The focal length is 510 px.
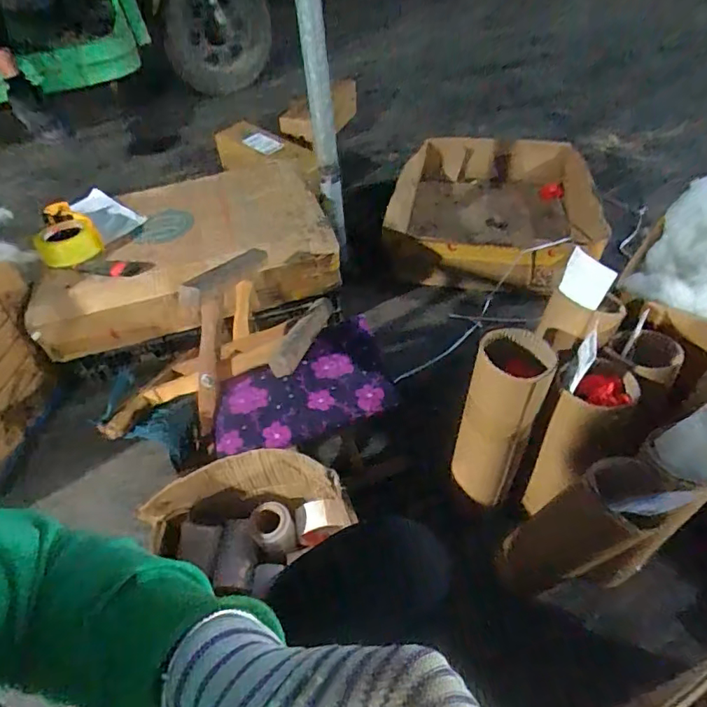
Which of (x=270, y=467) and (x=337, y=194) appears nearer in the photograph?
(x=270, y=467)

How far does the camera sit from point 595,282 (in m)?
0.676

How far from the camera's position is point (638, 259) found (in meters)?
0.868

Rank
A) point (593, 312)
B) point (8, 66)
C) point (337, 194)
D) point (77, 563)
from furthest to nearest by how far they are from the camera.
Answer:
point (8, 66) → point (337, 194) → point (593, 312) → point (77, 563)

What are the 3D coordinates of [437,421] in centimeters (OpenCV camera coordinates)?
(15.3, 12.5, 93.9)

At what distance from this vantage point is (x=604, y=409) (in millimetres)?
654

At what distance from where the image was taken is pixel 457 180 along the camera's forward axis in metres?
1.661

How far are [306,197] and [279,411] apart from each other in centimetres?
55.0

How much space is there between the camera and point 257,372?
818 mm

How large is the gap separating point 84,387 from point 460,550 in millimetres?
814

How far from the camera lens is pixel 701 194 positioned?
868mm

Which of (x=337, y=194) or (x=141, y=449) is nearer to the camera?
(x=141, y=449)

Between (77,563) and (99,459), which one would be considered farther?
(99,459)

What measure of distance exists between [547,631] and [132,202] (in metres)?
1.127

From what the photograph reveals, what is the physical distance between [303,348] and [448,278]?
24.87 inches

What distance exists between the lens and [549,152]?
61.85 inches

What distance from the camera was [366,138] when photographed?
207.7 centimetres

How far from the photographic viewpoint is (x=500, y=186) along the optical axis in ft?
5.488

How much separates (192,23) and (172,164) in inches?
23.68

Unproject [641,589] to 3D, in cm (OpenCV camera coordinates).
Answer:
(40.4, 33.1, 72.2)

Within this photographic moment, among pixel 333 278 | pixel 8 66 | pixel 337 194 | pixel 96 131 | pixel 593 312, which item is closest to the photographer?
pixel 593 312

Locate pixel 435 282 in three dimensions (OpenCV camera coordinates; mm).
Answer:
(204, -176, 1279)

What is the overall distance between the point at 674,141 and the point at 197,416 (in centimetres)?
200.0
